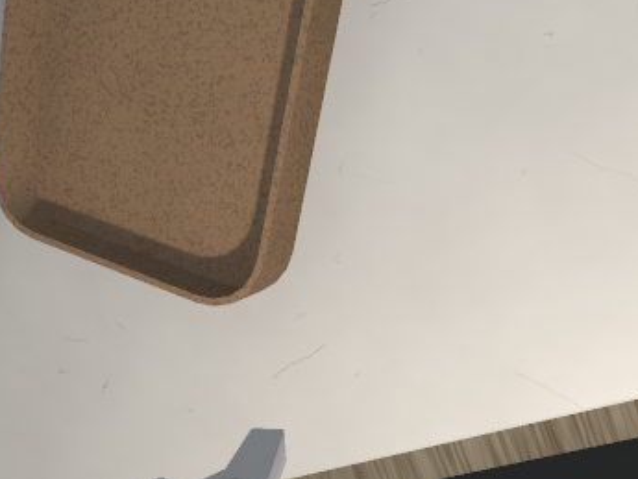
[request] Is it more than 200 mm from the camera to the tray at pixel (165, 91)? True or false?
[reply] True.
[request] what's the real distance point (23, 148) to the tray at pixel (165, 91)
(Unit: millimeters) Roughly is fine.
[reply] Around 99 mm.
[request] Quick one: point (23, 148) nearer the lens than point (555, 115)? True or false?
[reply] False.
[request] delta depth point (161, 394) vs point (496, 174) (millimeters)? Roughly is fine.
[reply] That's about 115 mm.
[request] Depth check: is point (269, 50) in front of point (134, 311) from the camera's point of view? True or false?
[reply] True.
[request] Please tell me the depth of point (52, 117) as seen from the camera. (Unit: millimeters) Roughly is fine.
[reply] Depth: 474 mm.
